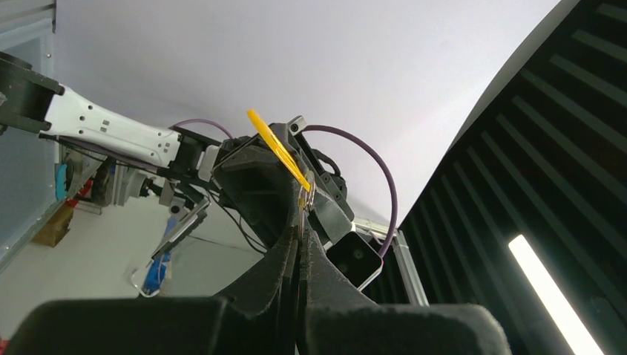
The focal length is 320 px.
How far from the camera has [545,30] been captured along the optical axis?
2077 millimetres

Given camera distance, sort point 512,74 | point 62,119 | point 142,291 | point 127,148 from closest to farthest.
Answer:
point 62,119 → point 127,148 → point 512,74 → point 142,291

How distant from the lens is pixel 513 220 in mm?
2024

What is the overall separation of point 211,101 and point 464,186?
7.546 ft

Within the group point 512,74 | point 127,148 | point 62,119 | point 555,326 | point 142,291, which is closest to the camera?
point 62,119

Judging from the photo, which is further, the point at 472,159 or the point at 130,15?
the point at 472,159

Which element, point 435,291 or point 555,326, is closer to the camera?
point 555,326

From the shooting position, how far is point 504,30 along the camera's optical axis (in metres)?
0.67

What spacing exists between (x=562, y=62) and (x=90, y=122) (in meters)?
2.50

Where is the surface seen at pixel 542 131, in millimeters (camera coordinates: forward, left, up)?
(1993, -1458, 296)

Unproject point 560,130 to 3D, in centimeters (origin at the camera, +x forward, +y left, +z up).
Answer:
(190.4, -150.9, 28.8)

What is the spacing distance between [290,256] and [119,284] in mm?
2795

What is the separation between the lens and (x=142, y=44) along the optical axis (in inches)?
24.85

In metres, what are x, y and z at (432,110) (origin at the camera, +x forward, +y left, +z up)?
(0.765, -0.289, 0.162)

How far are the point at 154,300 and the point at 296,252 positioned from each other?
0.08 m

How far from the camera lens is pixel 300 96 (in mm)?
717

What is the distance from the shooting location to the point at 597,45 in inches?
70.07

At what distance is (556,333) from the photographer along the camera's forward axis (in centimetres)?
161.6

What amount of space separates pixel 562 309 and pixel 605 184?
68.7 centimetres

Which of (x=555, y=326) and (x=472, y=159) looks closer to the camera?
(x=555, y=326)

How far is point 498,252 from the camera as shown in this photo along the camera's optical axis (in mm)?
2057

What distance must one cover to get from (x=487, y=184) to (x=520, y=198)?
26.8 cm

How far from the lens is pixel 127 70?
0.66 meters
